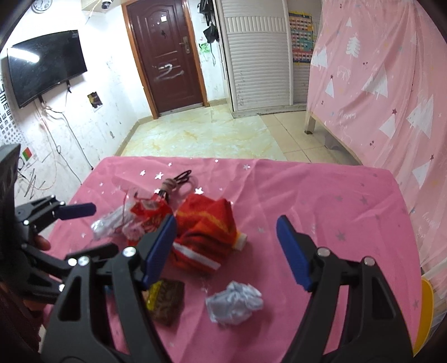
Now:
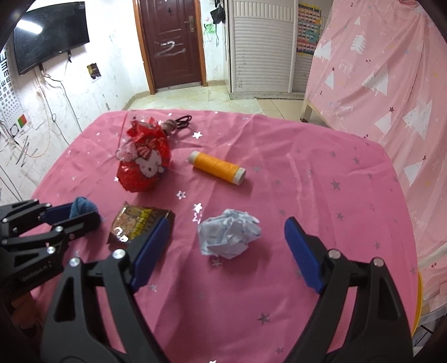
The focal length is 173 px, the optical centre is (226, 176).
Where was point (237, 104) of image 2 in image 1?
[240, 123]
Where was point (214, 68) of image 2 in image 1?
[214, 88]
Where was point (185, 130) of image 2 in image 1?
[186, 185]
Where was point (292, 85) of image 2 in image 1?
[293, 96]
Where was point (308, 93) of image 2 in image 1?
[309, 104]
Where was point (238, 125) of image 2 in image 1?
[239, 177]
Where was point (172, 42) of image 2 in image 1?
[170, 65]
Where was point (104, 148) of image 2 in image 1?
[109, 204]
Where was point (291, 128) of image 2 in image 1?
[295, 174]
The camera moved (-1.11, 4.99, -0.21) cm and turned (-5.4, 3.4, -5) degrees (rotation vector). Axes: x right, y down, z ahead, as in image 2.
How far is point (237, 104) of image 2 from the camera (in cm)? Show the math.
In image 1: (240, 123)
Lens distortion: small
Without the rotation = (240, 123) rotated by (5.4, -3.4, 5) degrees = (235, 106)
Shift in x = 235 - 237 = -2 px, too small to triangulate
Depth by eye ≈ 185.9 cm
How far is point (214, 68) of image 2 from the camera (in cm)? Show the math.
In image 1: (214, 88)
Lens distortion: too large to triangulate
Depth by eye ≈ 216.0 cm
